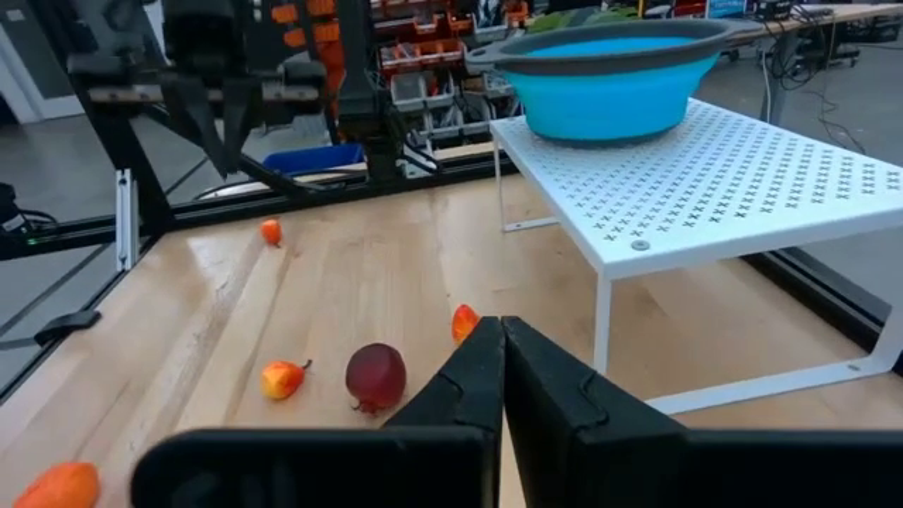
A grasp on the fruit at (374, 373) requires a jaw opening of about 1.7 inches.
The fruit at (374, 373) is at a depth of 13.4 inches.
